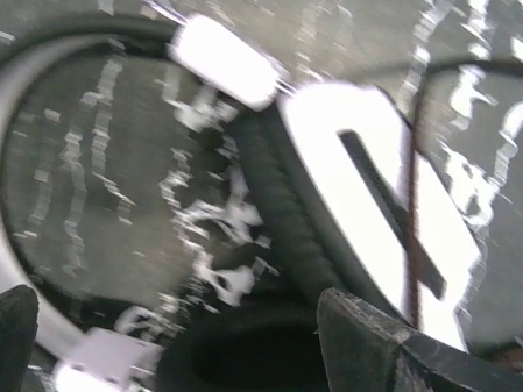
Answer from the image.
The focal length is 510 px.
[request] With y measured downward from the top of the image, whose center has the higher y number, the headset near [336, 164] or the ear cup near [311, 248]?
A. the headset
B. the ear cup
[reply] B. the ear cup
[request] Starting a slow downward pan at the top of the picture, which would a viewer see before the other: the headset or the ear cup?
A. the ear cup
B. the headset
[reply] B. the headset
